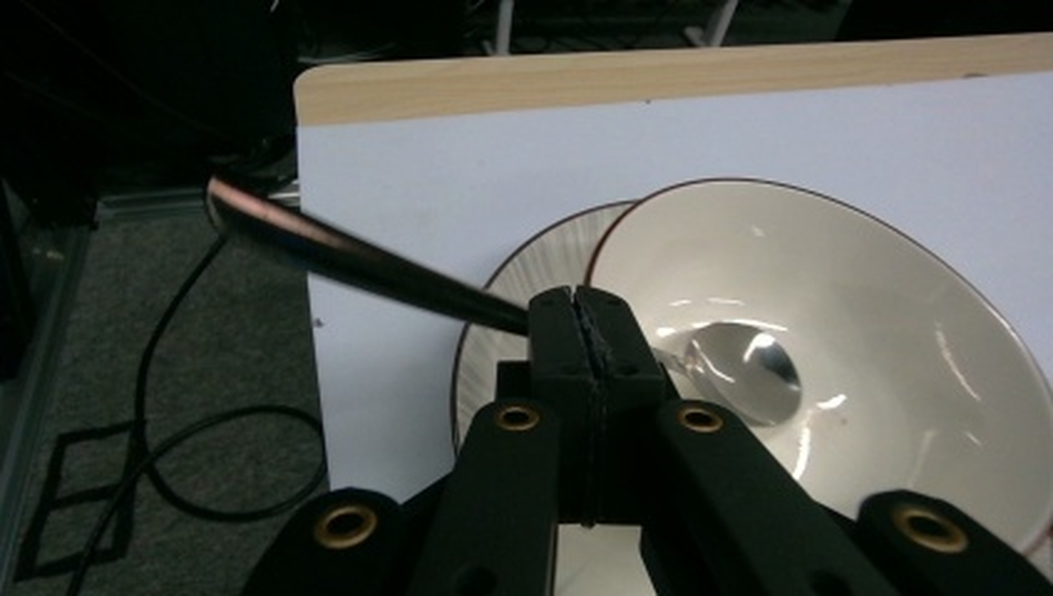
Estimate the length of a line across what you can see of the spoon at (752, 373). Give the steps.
Real size: about 3.8 cm
Opposite edges: (689, 340), (801, 400)
Apparent size = sqrt((801 - 689)^2 + (400 - 340)^2) = 127 px
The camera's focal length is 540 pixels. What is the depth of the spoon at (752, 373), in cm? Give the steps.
Distance from the camera = focal length * real size / apparent size = 540 * 3.8 / 127 = 16.2 cm
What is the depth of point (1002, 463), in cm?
12.7
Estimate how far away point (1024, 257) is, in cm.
28.7
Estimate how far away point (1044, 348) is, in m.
0.25
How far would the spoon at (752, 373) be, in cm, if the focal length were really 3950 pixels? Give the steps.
Distance from the camera = focal length * real size / apparent size = 3950 * 3.8 / 127 = 118.2 cm
